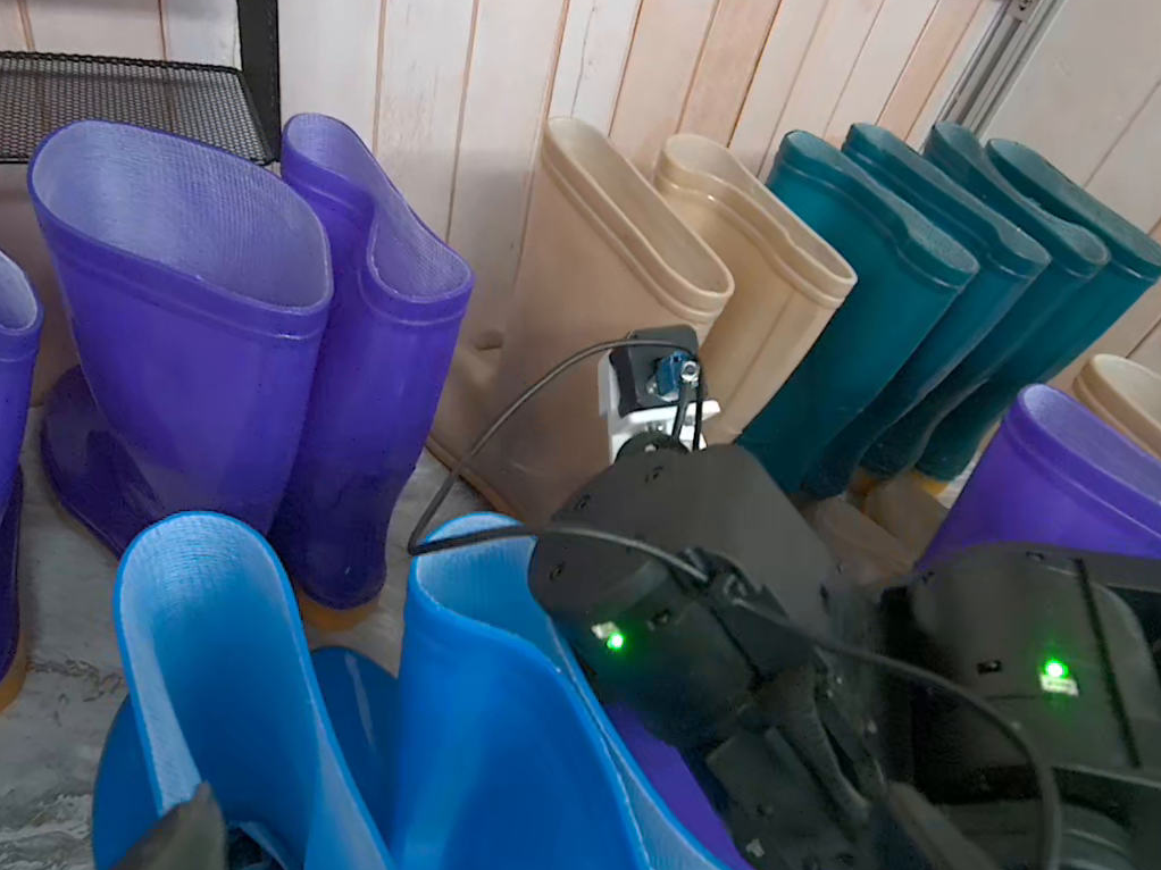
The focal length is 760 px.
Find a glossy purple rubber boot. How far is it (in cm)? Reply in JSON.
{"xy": [399, 273], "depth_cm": 32.3}
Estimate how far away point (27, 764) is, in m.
0.410
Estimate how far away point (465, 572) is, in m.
0.233
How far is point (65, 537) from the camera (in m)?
0.504
